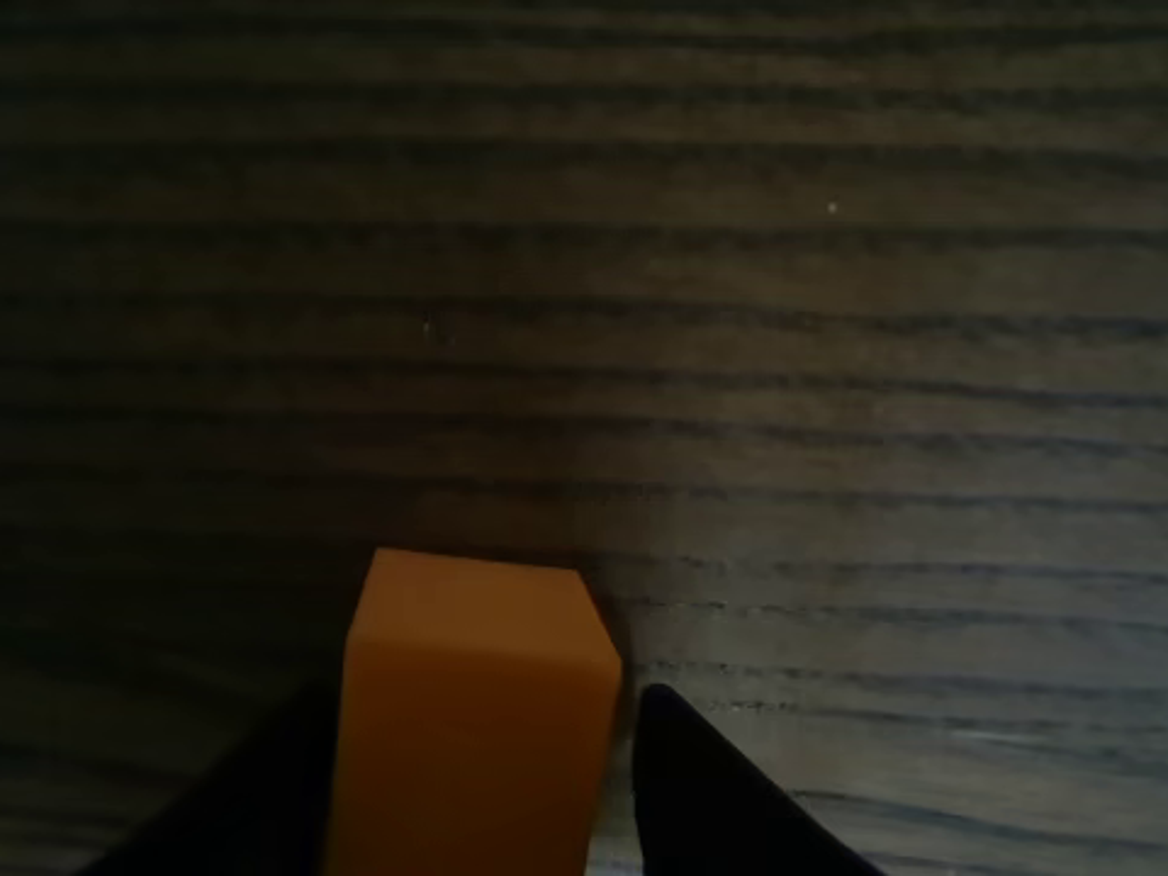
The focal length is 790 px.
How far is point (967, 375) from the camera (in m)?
0.103
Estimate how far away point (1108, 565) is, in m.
0.108
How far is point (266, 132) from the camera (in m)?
0.095
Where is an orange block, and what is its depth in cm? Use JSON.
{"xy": [480, 670], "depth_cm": 7.6}
